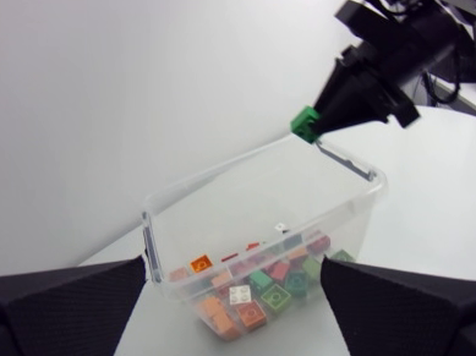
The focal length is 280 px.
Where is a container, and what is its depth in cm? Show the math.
Pixel: (245, 225)
Edge pixels: (238, 158), (300, 303)
Size in pixels = √((300 - 238)² + (303 - 158)²) = 158 px
Physical size ≈ 22.8 cm
Depth = focal length × physical size / size in pixels = 280 × 22.8 / 158 = 40.4 cm
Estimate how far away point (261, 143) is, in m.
0.814
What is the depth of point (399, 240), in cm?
41.4
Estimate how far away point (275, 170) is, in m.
0.419
